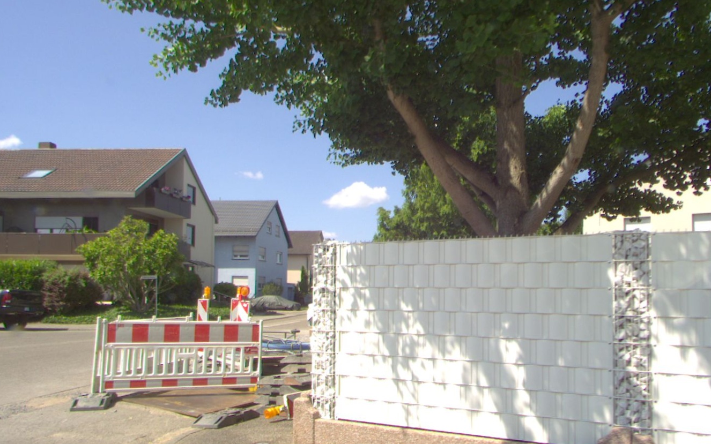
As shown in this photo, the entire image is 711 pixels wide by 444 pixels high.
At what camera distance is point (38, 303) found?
22.7 metres

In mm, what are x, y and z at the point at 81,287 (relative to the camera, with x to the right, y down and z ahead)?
(-12773, 3042, 26138)

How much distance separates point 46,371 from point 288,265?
204 feet

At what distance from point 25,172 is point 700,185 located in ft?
125

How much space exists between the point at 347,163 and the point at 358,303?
374cm

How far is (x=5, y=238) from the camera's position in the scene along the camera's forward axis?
31.9 meters

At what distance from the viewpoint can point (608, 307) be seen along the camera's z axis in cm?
383

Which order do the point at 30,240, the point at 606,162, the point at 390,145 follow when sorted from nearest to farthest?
the point at 390,145, the point at 606,162, the point at 30,240

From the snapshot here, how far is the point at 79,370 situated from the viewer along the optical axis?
9813 mm

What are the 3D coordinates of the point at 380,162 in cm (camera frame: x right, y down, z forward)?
(41, -89, 838)

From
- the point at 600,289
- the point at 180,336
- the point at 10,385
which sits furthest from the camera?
the point at 10,385

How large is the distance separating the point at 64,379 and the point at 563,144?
9.19 m

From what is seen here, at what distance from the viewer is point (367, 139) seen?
16.5 feet

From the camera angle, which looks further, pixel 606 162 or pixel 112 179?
pixel 112 179

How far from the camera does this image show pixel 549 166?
7618 mm

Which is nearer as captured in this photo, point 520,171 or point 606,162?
point 520,171

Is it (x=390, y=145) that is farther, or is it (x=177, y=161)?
(x=177, y=161)

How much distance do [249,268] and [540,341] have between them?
48.5m

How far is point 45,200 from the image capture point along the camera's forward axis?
33957mm

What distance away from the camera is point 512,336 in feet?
13.7

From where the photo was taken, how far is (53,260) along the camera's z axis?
90.5 ft

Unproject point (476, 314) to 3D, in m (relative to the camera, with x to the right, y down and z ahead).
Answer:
(1.03, 0.75, 4.36)

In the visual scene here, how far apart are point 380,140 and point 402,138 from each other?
209 millimetres
